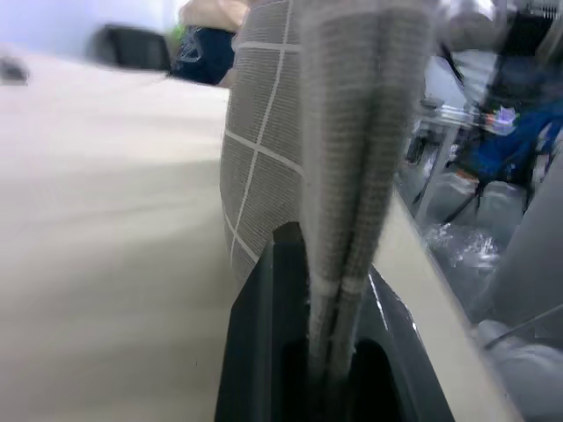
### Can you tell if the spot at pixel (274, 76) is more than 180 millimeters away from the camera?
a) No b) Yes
a) No

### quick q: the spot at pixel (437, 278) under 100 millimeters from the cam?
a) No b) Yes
a) No

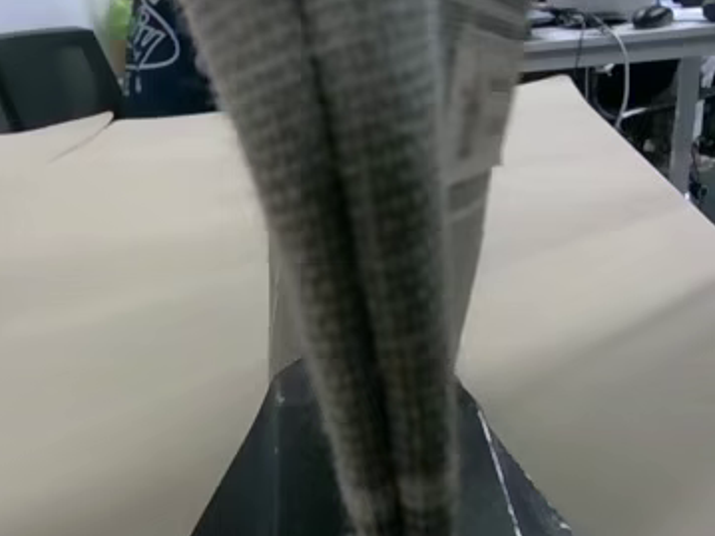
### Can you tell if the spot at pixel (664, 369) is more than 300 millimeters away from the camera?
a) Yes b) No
b) No

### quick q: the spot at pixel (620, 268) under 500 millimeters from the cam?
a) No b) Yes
b) Yes

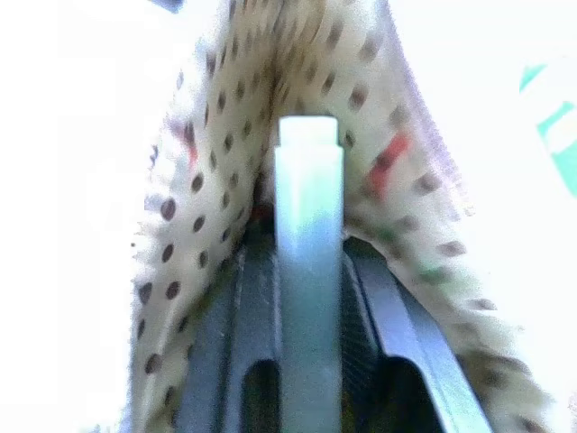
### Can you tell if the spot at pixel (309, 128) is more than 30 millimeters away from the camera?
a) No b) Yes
b) Yes

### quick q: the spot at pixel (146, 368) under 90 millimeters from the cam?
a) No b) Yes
b) Yes

